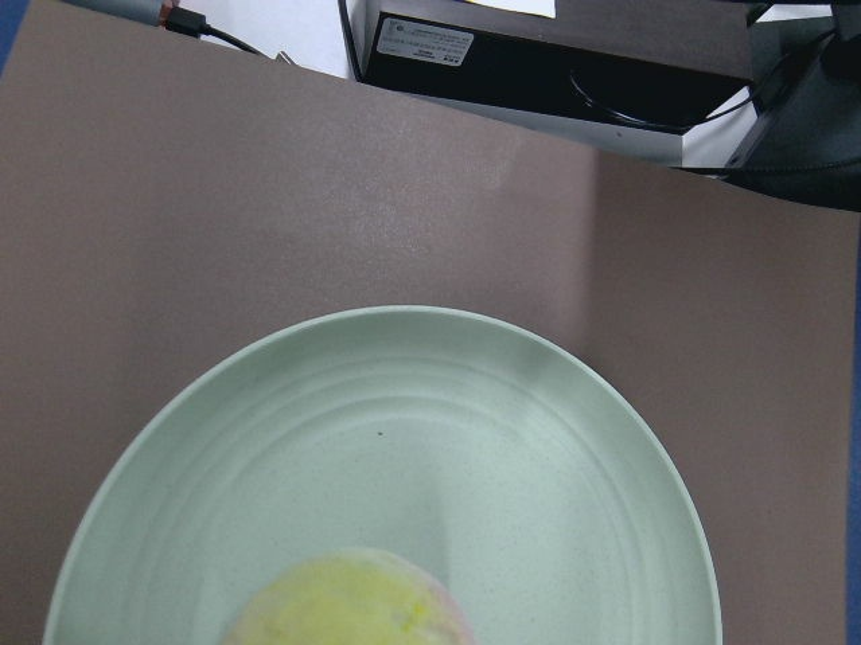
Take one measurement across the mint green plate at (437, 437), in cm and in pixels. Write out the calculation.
Physical span ≈ 20.2 cm
Edge pixels: (109, 475), (678, 475)
Apparent span = 678 - 109 = 569 px
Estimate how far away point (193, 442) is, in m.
0.21
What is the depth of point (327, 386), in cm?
23.4
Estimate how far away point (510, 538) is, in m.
0.25
